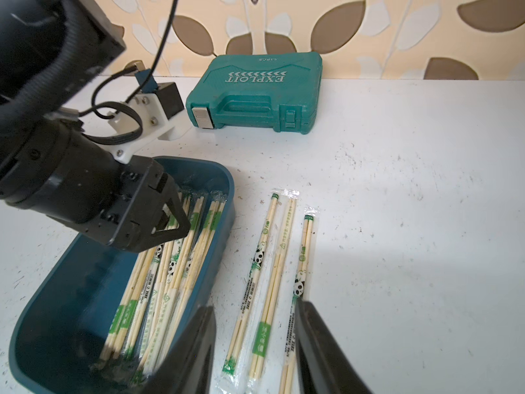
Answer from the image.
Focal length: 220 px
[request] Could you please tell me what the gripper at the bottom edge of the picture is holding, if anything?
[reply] The gripper at the bottom edge doesn't appear to be holding anything, as its fingers are apart.
[request] how far away is the green hard tool case located at 254,98 from the camera in this shot
Use cm. No need to be exact. Answer in JSON.
[reply] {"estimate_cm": 41}
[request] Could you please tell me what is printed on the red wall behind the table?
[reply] The wall isn't red; it is a cream or peach colour with a pattern of brown and white leaves.
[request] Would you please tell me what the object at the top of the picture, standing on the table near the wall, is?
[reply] It is a green hard plastic case with a handle and the word EXPLOIT on it.
